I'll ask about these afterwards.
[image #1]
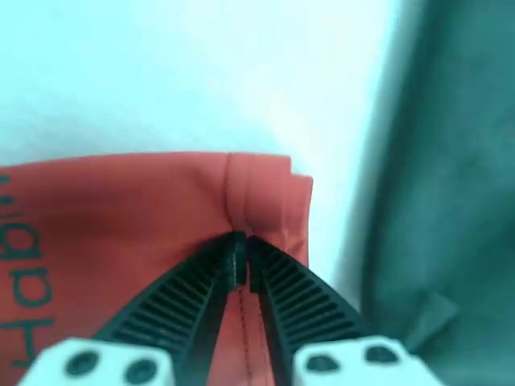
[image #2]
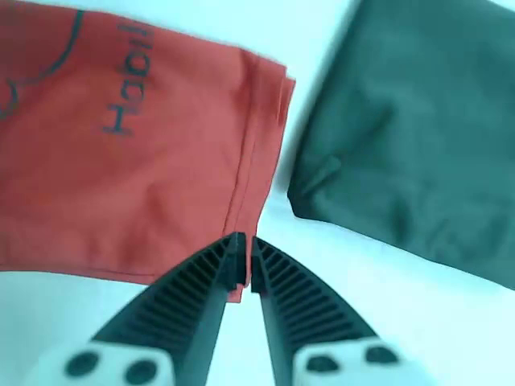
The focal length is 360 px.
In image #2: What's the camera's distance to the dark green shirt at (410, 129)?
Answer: Close to 200mm.
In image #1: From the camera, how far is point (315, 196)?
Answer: I'd estimate 119mm.
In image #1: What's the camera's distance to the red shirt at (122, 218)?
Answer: The camera is 116mm from the red shirt at (122, 218).
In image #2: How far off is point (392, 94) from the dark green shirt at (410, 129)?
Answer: About 21mm, straight-line.
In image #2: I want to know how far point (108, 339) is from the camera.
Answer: Estimated at 81mm.
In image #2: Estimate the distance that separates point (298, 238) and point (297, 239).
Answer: About 1mm, straight-line.
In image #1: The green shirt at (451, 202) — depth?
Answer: The depth is 113mm.
